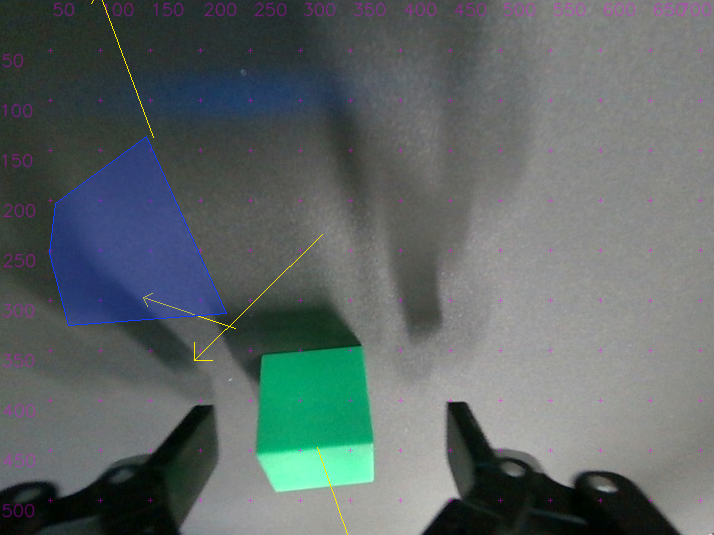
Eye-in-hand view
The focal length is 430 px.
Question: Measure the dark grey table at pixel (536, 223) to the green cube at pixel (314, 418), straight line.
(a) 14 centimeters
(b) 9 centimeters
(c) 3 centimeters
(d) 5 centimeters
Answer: (b)

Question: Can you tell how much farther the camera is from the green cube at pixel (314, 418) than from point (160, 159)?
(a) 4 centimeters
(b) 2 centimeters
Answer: (a)

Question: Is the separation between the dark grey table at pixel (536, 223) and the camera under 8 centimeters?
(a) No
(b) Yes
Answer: (a)

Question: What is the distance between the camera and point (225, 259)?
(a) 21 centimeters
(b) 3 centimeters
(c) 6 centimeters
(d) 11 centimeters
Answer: (d)

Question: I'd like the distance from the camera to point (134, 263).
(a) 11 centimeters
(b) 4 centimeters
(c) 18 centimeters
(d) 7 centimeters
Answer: (a)

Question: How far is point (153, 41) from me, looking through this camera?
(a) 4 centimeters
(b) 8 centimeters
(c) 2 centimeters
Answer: (b)

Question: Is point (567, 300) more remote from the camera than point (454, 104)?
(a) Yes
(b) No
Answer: (a)

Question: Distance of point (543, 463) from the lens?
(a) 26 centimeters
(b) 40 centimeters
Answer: (a)

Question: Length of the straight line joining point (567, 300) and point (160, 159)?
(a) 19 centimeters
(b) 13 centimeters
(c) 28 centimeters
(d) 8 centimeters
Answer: (b)

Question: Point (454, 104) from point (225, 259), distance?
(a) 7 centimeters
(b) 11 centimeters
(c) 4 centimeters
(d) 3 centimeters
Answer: (a)

